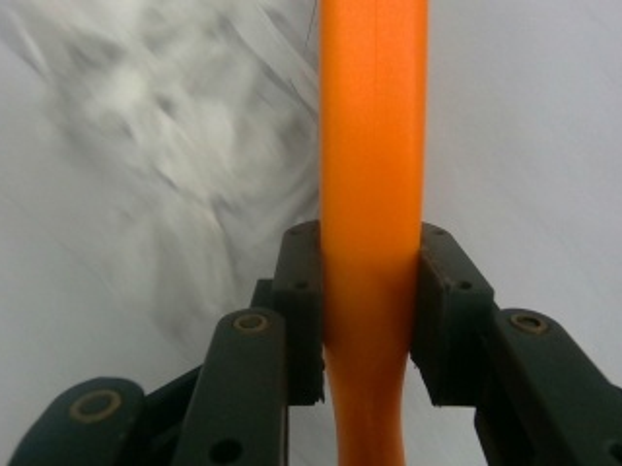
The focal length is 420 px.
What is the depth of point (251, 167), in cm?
15.8
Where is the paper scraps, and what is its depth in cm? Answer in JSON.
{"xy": [168, 125], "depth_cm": 15.7}
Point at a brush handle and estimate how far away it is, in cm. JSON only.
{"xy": [372, 195], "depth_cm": 8.7}
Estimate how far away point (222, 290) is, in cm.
15.8
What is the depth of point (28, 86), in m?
0.16
